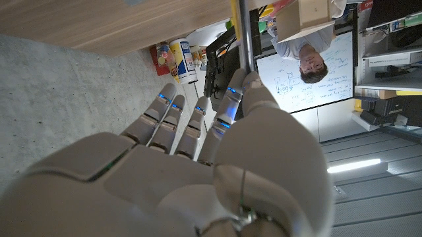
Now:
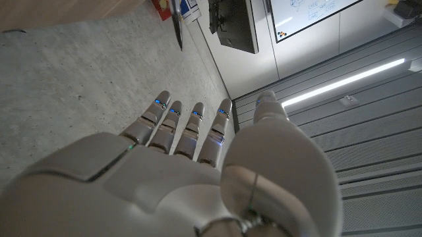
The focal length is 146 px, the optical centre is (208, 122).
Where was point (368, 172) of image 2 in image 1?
out of view
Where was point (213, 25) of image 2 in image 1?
[207, 90]
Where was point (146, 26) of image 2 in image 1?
[136, 74]
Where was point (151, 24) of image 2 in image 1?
[144, 75]
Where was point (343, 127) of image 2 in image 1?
[336, 224]
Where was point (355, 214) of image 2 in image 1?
out of view
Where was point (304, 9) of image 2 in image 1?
[288, 98]
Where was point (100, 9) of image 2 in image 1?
[68, 36]
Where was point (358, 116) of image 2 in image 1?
[349, 213]
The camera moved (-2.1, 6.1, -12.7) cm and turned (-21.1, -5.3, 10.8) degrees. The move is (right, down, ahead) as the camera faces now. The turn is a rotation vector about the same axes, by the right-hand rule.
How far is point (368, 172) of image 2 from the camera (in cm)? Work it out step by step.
In image 1: out of view, so can't triangulate
Estimated depth ≈ 114.3 cm
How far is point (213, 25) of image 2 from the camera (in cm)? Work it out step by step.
In image 1: (207, 90)
Lens distortion: small, but non-square pixels can throw off triangulation
Estimated depth ≈ 90.2 cm
